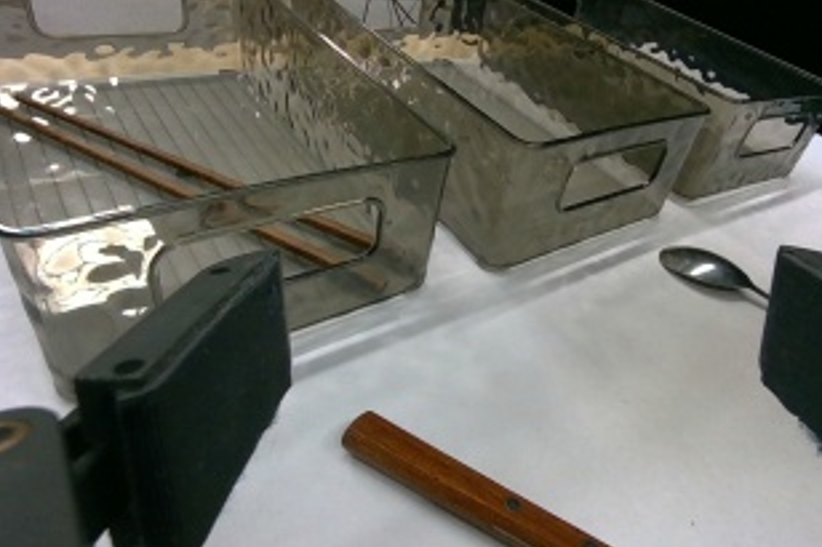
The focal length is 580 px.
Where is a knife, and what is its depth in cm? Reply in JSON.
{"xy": [476, 497], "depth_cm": 18.8}
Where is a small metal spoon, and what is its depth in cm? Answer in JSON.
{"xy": [713, 270], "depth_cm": 33.6}
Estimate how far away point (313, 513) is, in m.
0.185
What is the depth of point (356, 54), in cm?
35.6
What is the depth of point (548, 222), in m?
0.300
